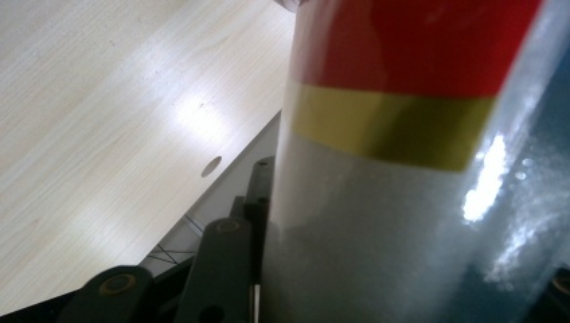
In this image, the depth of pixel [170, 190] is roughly 43.8 cm.
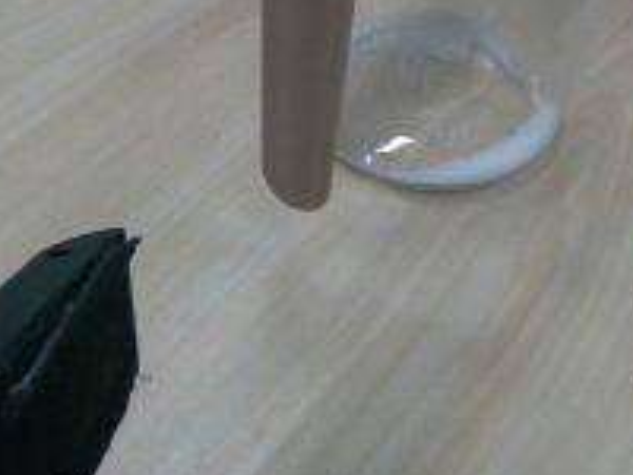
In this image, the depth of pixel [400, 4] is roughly 14.4 cm.
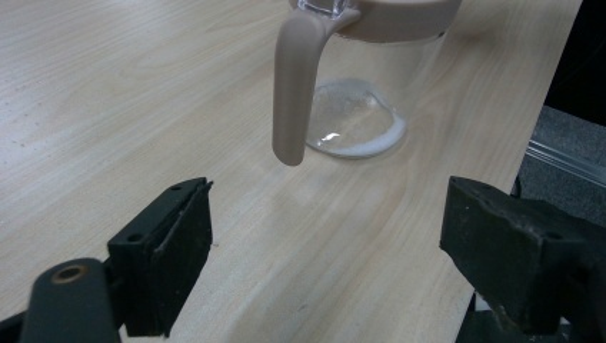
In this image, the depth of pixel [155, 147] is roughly 18.1 cm.
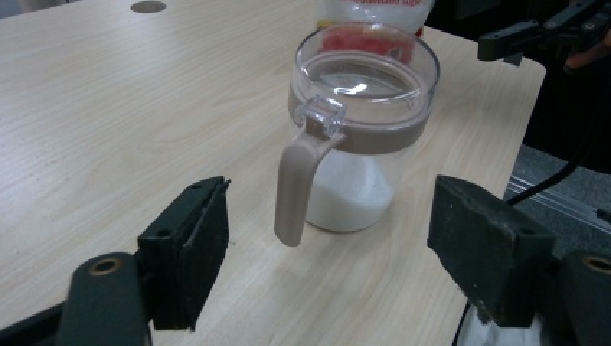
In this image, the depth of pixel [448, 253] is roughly 8.8 cm.
